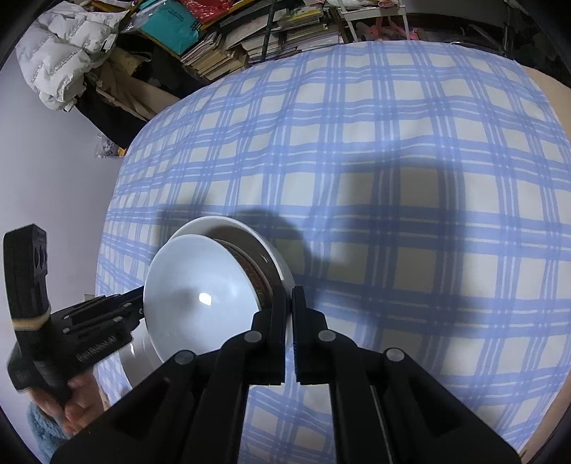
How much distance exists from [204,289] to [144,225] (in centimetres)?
22.2

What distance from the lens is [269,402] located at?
16.1cm

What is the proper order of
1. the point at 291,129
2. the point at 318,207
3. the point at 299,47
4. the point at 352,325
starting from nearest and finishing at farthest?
the point at 352,325
the point at 318,207
the point at 291,129
the point at 299,47

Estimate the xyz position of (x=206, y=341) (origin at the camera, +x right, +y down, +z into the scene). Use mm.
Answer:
(-64, 88, 155)

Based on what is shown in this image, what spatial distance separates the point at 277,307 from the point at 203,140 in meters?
0.25

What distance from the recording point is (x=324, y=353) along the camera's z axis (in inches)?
2.77

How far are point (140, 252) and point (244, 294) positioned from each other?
24.3cm

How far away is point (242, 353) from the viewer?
0.218 feet

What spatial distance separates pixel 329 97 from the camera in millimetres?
189

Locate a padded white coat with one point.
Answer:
(59, 53)

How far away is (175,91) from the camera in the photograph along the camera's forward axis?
842 mm

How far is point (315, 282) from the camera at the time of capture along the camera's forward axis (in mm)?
165

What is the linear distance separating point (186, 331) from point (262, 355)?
0.378 ft

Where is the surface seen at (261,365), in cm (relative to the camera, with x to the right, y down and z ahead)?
(-0.8, 4.7, 6.8)

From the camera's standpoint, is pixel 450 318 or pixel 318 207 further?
pixel 318 207

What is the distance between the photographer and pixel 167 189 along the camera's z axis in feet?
0.90

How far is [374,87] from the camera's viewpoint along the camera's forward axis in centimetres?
17.0

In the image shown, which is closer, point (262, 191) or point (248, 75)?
point (262, 191)
